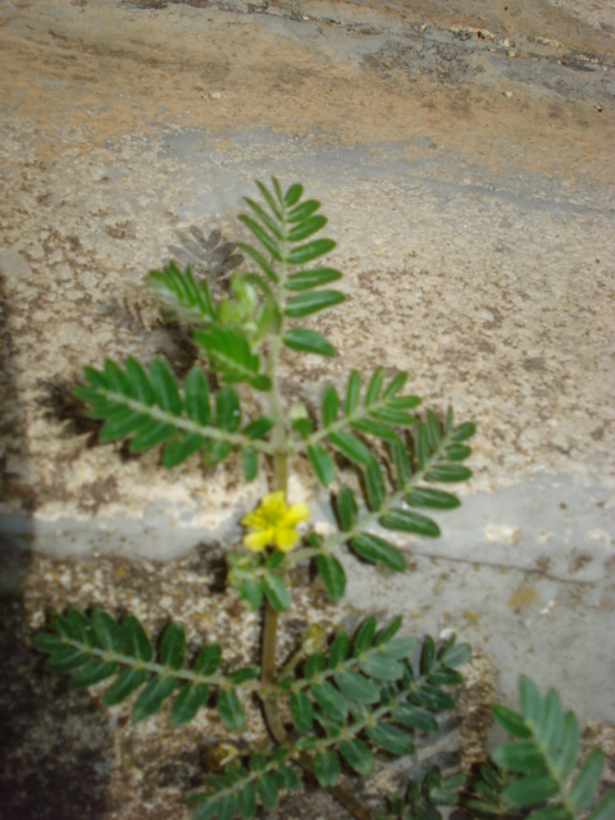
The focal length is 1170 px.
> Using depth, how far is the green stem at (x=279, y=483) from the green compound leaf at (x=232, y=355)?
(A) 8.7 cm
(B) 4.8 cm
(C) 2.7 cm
(C)
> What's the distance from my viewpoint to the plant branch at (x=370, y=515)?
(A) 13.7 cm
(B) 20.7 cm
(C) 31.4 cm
(B)
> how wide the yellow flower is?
1.2 cm
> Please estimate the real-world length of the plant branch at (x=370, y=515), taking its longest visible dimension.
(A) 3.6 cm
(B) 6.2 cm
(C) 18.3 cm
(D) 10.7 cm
(A)
